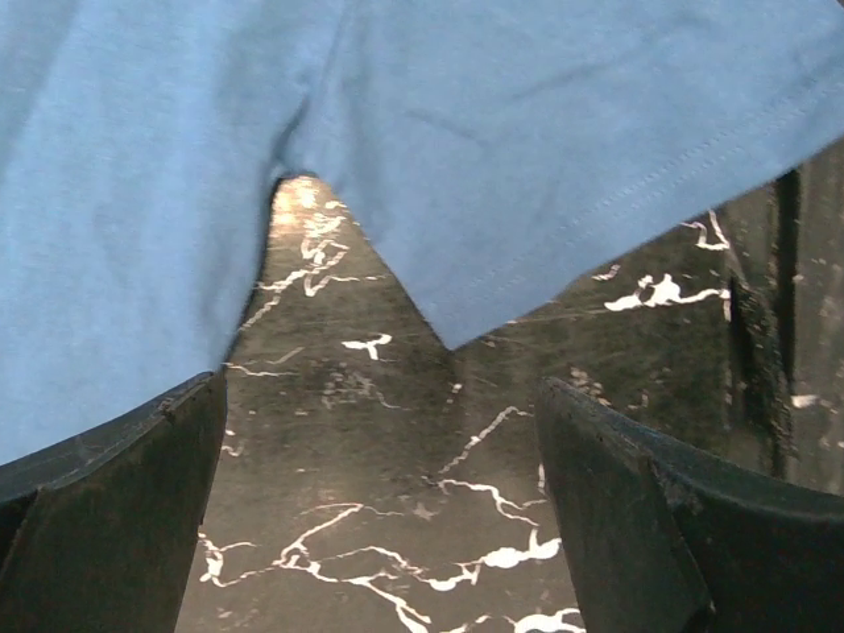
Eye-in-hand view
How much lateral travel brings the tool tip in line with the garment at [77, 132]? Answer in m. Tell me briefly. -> I'd say 0.097 m left.
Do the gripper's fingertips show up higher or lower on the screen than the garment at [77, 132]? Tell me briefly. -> In the camera image, the gripper's fingertips appear lower than the garment at [77, 132].
